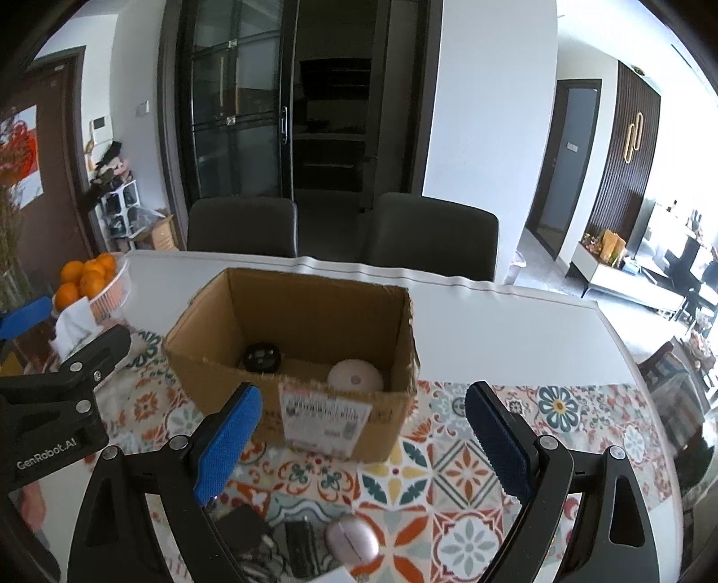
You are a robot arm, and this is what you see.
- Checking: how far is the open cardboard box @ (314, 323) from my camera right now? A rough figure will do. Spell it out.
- three hundred forty-nine millimetres
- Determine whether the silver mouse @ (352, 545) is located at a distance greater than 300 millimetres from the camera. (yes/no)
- no
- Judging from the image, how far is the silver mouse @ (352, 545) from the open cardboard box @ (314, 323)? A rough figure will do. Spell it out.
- two hundred sixty-five millimetres
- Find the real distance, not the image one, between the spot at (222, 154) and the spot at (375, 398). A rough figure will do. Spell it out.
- one thousand seven hundred seven millimetres
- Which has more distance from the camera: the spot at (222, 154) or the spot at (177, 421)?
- the spot at (222, 154)
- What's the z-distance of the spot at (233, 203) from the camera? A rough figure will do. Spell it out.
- six hundred forty-eight millimetres
